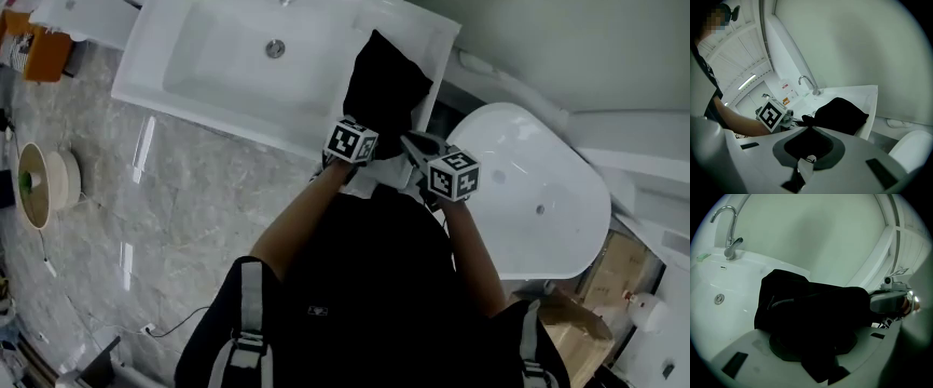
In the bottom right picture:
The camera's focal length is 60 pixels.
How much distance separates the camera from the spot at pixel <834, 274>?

approx. 68.4 cm

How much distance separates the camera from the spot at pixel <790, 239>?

approx. 31.9 cm

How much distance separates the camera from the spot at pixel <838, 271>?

approx. 67.4 cm

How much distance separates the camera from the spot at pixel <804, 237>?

approx. 34.0 cm

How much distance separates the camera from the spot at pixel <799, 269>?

approx. 38.4 cm

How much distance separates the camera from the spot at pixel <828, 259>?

approx. 53.0 cm

